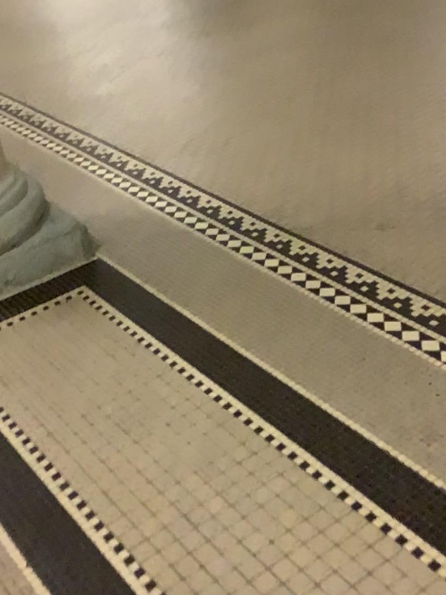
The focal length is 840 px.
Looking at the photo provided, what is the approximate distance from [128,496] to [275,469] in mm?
320

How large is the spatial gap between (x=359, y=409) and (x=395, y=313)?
1.35ft

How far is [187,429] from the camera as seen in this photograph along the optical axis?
195 centimetres

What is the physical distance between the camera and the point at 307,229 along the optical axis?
2716mm

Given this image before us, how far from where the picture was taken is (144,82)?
4.23 meters

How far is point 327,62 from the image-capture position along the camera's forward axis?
412cm

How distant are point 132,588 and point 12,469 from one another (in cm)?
48

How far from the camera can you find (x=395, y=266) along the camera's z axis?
2468 mm

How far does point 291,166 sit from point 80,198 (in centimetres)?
80

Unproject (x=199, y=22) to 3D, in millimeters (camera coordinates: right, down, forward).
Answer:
(-137, -1625, 5021)

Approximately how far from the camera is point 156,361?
7.20ft

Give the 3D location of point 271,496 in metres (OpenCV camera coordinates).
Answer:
(0.10, 0.41, 1.73)

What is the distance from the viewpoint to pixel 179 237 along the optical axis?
110 inches

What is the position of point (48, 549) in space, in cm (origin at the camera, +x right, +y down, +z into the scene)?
(-35, 50, 168)

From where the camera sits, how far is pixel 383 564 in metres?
1.55

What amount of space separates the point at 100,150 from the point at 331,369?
1.84 meters

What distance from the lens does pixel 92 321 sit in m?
2.40
